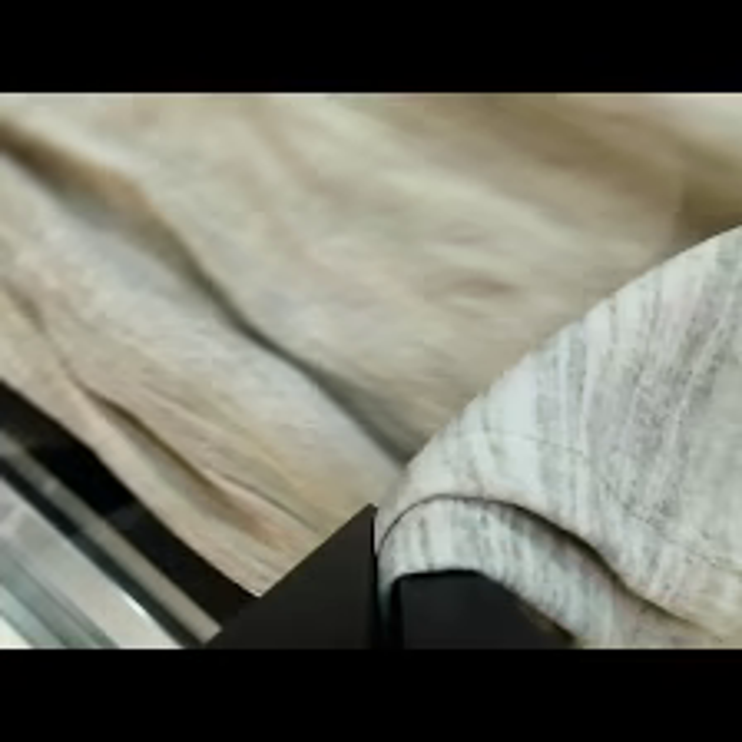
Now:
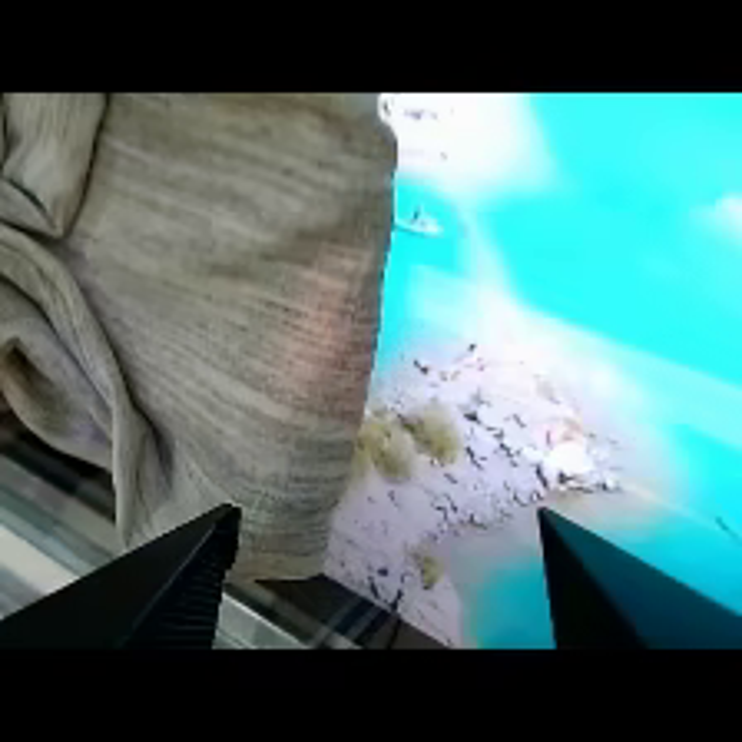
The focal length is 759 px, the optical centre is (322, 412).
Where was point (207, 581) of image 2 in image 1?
on the gripper
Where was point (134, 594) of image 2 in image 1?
on the gripper
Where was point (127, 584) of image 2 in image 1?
on the gripper
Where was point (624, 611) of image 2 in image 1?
on the gripper
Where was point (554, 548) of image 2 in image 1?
on the gripper
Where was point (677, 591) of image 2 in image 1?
on the gripper
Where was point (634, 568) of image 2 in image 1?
on the gripper
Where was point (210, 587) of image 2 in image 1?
on the gripper
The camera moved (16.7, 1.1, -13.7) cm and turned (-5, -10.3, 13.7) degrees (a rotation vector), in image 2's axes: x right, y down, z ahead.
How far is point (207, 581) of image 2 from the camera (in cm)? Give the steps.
In image 1: it moves with the camera, so can't triangulate
Estimated depth ≈ 14.8 cm
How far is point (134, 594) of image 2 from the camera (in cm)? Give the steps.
In image 1: it moves with the camera, so can't triangulate
Estimated depth ≈ 12.0 cm
